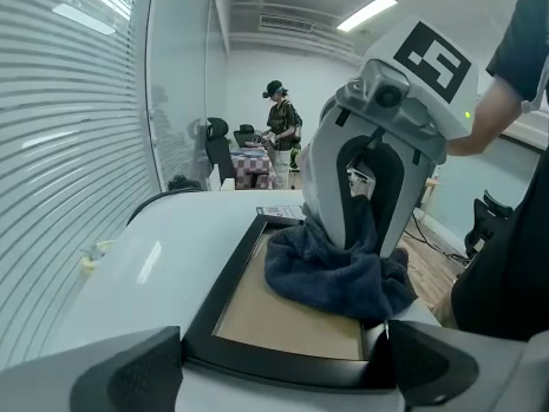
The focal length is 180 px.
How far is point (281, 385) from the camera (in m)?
0.070
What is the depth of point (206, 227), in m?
0.199
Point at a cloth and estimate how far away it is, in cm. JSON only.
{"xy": [350, 282], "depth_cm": 10.3}
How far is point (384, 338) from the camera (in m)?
0.091
